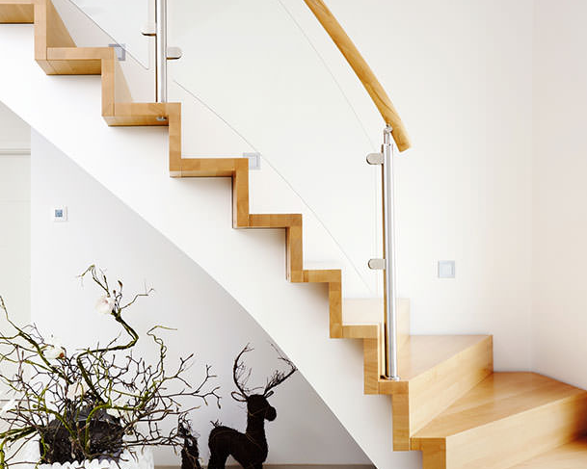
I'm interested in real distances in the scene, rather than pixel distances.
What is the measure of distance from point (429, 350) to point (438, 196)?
91 centimetres

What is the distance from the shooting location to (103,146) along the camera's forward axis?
2504 millimetres

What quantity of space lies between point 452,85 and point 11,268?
12.1 feet

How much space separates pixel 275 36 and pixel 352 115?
0.42 m

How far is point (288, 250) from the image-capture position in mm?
2322

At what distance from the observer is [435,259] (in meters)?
3.39

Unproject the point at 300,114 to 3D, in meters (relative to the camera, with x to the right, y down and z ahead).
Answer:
(0.03, -0.44, 2.41)

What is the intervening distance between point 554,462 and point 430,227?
1.38m

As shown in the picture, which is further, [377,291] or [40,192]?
[40,192]

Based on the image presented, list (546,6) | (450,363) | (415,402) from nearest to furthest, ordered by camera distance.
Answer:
(415,402) → (450,363) → (546,6)

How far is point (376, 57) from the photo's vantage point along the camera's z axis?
3425 mm

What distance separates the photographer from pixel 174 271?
3.45 m

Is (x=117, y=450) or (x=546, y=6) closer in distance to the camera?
(x=117, y=450)

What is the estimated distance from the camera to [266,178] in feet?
8.03

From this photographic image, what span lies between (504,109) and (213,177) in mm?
1752

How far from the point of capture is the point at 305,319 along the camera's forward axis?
241 cm

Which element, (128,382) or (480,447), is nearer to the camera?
(480,447)

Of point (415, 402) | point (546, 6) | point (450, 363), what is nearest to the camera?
point (415, 402)

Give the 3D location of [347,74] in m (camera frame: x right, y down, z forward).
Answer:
(0.27, -0.79, 3.29)

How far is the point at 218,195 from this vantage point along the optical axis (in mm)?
2482

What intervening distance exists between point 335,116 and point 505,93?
4.63ft

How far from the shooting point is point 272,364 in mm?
3445

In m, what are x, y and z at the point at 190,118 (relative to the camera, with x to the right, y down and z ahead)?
(-0.39, -0.43, 2.49)
